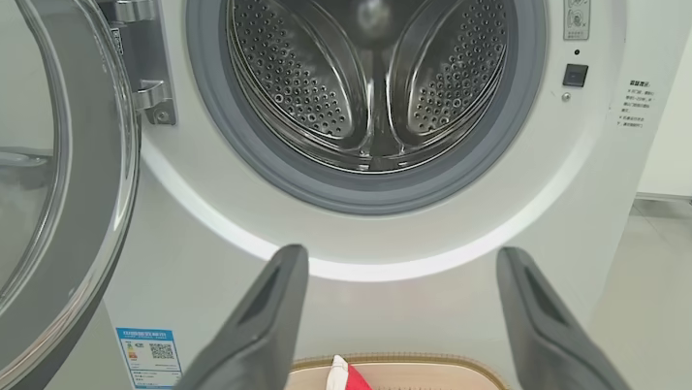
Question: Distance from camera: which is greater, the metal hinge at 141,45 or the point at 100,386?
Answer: The point at 100,386.

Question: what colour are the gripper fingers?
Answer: dark grey

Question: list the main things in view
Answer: front-loading washer with open door, gripper fingers, basket-like container, red and white item, stickers

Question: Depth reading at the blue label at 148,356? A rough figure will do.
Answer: 23 in.

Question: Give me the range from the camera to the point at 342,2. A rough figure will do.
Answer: 27 in.

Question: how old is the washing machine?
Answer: can't tell from the photo

